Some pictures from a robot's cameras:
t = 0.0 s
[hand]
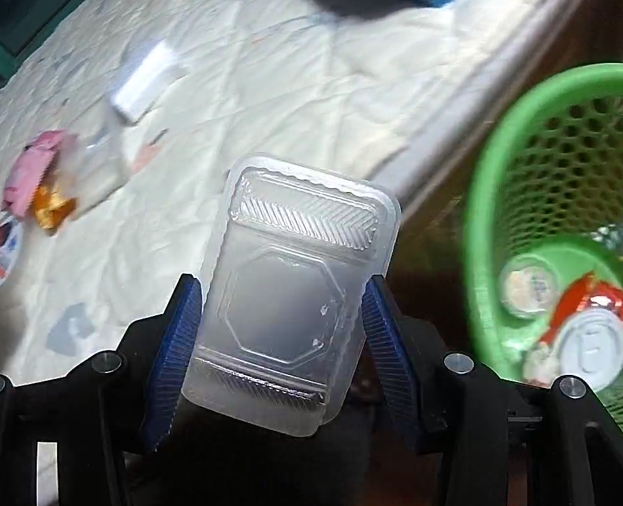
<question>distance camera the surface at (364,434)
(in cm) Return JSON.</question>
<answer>{"result_cm": 43.3}</answer>
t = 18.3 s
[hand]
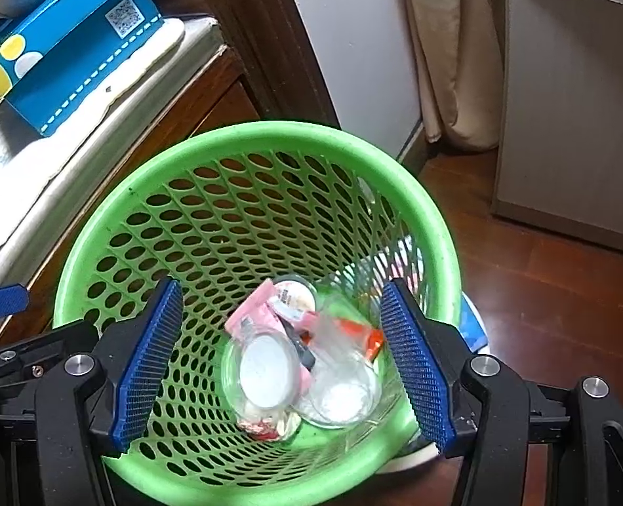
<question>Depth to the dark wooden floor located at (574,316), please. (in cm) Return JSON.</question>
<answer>{"result_cm": 61.4}</answer>
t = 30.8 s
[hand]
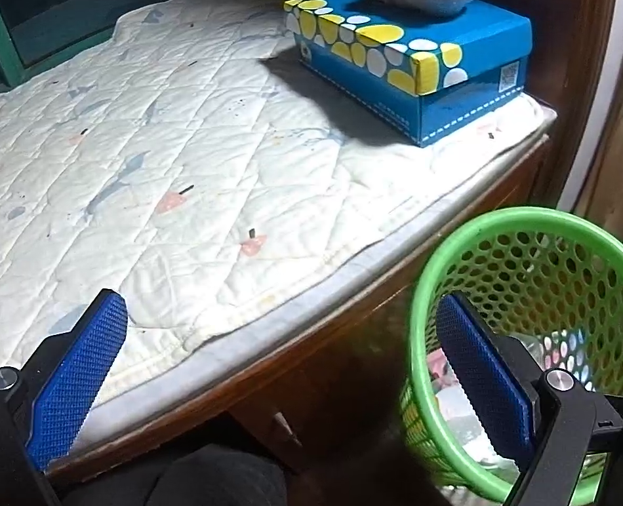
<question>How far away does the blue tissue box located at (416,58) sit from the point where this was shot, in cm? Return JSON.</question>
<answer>{"result_cm": 25.9}</answer>
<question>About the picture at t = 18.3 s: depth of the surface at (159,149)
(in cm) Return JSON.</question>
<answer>{"result_cm": 31.9}</answer>
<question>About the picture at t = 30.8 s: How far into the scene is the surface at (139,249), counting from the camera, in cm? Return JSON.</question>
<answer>{"result_cm": 29.9}</answer>
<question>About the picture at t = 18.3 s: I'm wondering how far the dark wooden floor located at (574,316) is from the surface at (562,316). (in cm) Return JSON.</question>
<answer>{"result_cm": 2.4}</answer>
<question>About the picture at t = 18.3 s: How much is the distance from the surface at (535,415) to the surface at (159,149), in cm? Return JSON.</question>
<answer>{"result_cm": 32.7}</answer>
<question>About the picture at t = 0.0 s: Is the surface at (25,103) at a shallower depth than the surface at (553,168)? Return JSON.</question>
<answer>{"result": false}</answer>
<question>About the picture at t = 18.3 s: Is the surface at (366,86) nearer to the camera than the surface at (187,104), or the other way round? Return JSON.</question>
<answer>{"result": "surface at (187,104)"}</answer>
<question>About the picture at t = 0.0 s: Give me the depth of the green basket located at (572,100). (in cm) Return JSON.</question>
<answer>{"result_cm": 21.9}</answer>
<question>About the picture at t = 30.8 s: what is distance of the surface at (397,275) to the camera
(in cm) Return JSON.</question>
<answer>{"result_cm": 31.5}</answer>
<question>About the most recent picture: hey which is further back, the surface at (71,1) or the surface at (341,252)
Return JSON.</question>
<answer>{"result": "surface at (71,1)"}</answer>
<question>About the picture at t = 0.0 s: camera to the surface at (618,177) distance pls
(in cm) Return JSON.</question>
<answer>{"result_cm": 28.5}</answer>
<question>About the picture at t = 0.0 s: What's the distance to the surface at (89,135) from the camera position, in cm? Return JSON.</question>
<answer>{"result_cm": 31.1}</answer>
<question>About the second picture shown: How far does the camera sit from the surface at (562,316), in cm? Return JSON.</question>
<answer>{"result_cm": 62.3}</answer>
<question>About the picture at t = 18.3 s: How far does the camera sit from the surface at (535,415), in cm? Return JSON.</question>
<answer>{"result_cm": 7.3}</answer>
